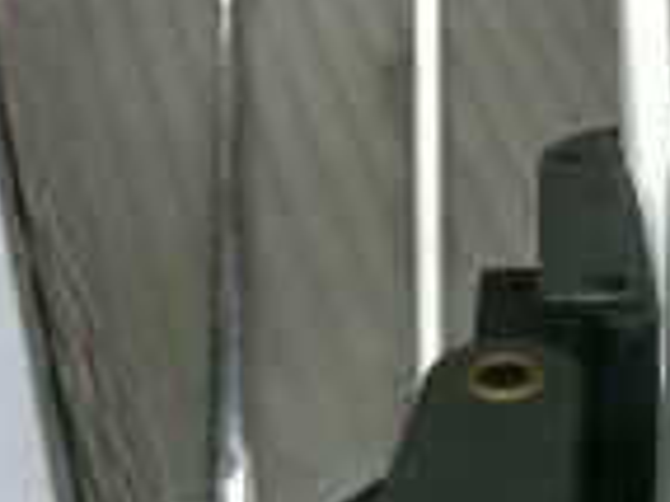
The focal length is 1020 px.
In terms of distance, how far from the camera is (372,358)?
21.7 centimetres

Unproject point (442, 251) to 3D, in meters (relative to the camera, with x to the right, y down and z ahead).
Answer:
(0.024, 0.000, 0.227)

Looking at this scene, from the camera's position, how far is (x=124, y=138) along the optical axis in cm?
24.7

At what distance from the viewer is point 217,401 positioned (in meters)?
0.22

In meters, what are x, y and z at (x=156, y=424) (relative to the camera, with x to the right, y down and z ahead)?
(-0.033, 0.033, 0.215)

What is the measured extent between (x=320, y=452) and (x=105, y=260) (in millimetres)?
64

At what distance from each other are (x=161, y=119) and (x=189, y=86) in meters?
0.01

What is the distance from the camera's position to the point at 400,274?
225 millimetres

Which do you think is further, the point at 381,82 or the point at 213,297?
the point at 381,82

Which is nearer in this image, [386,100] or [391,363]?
[391,363]

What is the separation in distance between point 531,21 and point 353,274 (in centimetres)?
8.4

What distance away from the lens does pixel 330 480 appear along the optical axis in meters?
0.21

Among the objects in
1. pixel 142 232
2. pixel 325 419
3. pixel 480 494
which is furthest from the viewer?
pixel 142 232

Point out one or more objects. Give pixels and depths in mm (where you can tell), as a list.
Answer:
- chopstick (639, 49)
- bin (128, 265): 232 mm
- thin metal rod (227, 143): 244 mm

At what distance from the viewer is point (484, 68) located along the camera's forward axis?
250mm

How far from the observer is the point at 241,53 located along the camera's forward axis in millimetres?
257

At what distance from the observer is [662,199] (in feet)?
0.31

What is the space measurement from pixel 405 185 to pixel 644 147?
137mm
